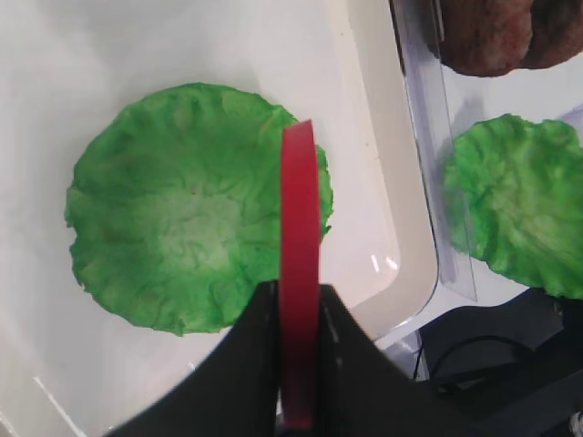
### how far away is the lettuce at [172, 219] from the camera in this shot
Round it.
20 cm.

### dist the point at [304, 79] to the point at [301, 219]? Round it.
16 cm.

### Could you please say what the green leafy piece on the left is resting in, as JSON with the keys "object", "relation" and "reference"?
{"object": "green leafy piece", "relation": "in", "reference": "white tray"}

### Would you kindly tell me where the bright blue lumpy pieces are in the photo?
The lumpy pieces are in the top right corner, but they are brown rather than blue.

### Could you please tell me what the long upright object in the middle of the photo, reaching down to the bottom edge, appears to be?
It appears to be a red finger of the gripper.

